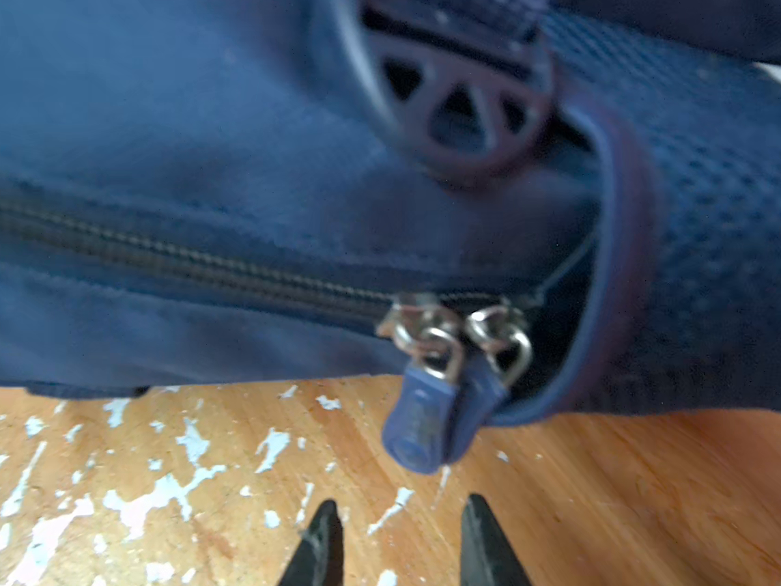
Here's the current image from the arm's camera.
**From the gripper's perspective, how far above or below its aim is the bag near (x=172, y=127) (inches)?**
Jog 2.9 inches up.

**Would lining up on the bag near (x=172, y=127) mean heading right? True or false?**
false

**How much distance separates the camera from the bag near (x=172, y=127) (inches)?**
Its depth is about 2.4 inches.

